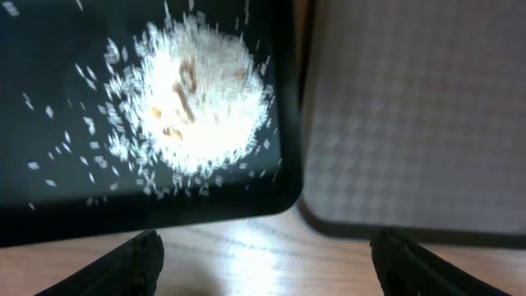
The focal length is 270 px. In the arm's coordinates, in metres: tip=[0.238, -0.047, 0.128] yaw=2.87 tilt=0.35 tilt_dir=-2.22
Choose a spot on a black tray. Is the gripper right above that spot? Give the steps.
Black tray: at (53, 37)
Going straight down, the gripper lands at: (242, 166)
Error right in the picture ≈ -0.145 m
Error up in the picture ≈ 0.103 m
Picture right, in the arm's axes = (cos(yaw), sin(yaw)) = (cos(2.87), sin(2.87)) = (-0.963, 0.268)
Picture up, in the arm's axes = (-sin(yaw), cos(yaw)) = (-0.268, -0.963)
Move = error right · picture right + error up · picture up = -0.145 · (-0.963, 0.268) + 0.103 · (-0.268, -0.963) = (0.112, -0.138) m
Target = tip + move = (0.238, -0.047) + (0.112, -0.138) = (0.350, -0.185) m
Distance to move = √(0.112² + (-0.138)²) = 0.178 m
Lined up (within 0.02 m)? 0.178 ≥ 0.02, so no
